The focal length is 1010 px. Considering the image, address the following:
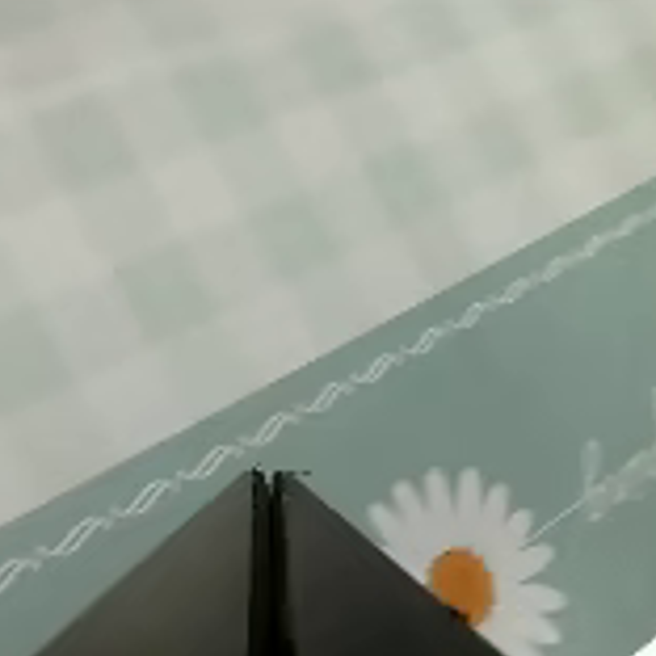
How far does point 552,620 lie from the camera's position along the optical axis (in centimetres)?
51.7

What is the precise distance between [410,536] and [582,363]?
15.8 cm

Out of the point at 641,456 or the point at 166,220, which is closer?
the point at 166,220

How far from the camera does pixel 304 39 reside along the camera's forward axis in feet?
1.75

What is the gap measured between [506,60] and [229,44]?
18.5 cm

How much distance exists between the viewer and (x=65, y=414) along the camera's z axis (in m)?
0.42

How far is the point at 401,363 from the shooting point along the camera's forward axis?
1.699 ft

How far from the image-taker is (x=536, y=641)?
1.669 ft

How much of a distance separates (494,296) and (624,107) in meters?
0.17

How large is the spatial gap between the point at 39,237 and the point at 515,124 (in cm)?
30.1

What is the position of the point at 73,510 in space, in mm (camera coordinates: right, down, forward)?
(-106, 76, 416)

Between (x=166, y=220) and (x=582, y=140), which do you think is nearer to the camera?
(x=166, y=220)

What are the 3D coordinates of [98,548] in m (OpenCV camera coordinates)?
(-0.096, 0.092, 0.417)

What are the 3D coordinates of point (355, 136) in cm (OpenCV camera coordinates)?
(1.4, -10.2, 54.4)

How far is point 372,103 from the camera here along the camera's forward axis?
553 mm

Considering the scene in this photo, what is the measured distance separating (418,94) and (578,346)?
0.17 meters

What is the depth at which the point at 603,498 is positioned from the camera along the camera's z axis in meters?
0.56

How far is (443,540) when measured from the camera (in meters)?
0.50

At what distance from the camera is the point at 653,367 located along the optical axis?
605 mm

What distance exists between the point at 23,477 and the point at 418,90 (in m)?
0.31
